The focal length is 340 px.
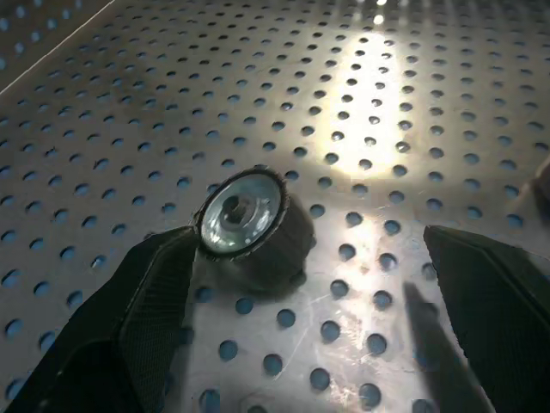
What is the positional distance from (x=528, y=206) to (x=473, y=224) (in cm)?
2.4

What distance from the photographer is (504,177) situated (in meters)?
0.139

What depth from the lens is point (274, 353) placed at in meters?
0.106

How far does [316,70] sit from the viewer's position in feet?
0.645

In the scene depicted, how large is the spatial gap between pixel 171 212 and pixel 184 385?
68 millimetres

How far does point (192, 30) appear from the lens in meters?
0.239

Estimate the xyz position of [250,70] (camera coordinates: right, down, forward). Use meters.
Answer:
(-0.015, -0.084, 0.206)

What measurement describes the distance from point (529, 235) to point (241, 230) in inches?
4.15

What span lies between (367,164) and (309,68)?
8.1 centimetres

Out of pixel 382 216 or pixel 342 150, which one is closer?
pixel 382 216

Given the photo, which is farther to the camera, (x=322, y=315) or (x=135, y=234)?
(x=135, y=234)

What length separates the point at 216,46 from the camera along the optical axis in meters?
0.225

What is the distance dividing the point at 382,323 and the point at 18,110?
22.7 cm

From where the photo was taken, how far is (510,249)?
0.074m

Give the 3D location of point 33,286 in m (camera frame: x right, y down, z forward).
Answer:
(-0.090, 0.030, 0.126)

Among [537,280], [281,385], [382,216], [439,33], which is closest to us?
[537,280]

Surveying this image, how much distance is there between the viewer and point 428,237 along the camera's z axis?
3.78 inches

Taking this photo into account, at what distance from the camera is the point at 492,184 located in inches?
5.41

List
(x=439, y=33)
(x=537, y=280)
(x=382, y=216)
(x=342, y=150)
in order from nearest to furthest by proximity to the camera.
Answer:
(x=537, y=280) → (x=382, y=216) → (x=342, y=150) → (x=439, y=33)

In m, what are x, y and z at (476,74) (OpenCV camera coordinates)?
(0.111, -0.073, 0.184)

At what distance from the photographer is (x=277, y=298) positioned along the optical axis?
0.116 m

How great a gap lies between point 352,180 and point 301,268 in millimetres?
47

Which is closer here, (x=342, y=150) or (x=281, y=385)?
(x=281, y=385)
